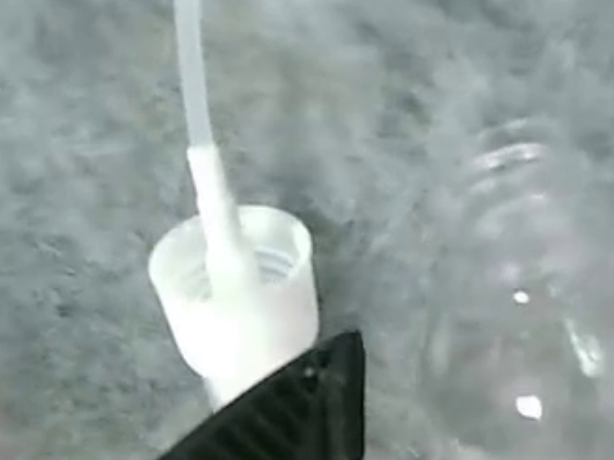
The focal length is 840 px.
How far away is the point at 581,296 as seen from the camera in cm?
12.9

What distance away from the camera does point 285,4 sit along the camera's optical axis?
4.73 inches

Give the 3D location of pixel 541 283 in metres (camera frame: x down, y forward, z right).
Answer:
(0.008, 0.130, 0.037)

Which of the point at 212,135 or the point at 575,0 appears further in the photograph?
the point at 212,135

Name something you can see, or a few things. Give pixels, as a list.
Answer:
- uncapped clear bottle [545, 322]

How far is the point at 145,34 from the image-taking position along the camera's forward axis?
5.19 inches

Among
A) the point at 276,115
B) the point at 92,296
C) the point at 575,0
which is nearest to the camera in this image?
the point at 575,0

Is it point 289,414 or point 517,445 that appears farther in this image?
point 517,445

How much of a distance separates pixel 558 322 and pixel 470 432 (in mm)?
30

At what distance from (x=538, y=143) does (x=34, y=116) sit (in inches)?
3.25

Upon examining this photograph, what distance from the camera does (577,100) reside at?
11.3 cm

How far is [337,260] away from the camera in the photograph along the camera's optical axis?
14.1 cm

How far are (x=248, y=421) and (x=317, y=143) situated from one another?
0.144ft

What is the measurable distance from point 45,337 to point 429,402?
0.251 feet

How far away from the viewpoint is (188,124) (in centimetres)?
13.8

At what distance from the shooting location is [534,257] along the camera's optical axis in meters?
0.13

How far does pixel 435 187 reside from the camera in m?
0.13

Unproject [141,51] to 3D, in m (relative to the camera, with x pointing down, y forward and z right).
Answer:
(-0.027, 0.134, -0.025)
